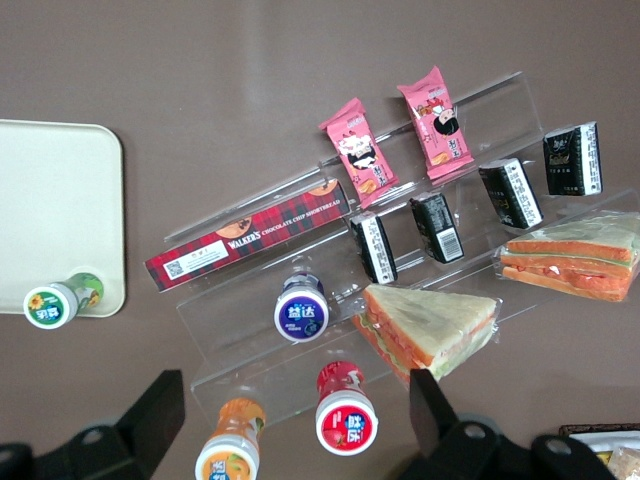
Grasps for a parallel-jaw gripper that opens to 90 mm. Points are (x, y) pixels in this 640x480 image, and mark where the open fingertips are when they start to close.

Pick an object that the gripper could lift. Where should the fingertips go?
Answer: [[574, 119], [575, 200]]

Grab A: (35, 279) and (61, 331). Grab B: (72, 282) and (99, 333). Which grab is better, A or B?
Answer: A

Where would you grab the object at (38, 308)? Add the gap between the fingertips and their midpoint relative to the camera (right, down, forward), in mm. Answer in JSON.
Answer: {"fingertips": [[48, 274], [78, 325]], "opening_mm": 74, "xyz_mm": [-336, 77, 492]}

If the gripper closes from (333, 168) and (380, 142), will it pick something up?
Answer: No

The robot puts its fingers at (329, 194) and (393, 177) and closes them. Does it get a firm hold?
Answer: No

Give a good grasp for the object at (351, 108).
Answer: [[318, 144], [387, 151]]

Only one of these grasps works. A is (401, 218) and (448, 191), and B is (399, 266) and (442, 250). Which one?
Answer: A

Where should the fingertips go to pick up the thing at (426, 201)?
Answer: [[413, 237], [455, 219]]

